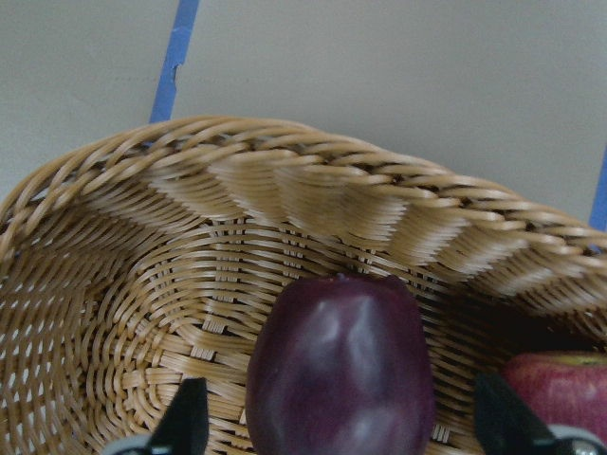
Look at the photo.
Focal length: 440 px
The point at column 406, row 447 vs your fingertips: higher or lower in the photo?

Lower

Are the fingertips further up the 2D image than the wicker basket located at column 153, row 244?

No

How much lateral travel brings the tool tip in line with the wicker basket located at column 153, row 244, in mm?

Left by 85 millimeters

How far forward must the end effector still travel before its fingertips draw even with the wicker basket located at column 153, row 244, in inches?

2.2 inches

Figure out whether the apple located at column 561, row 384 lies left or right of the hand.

Right

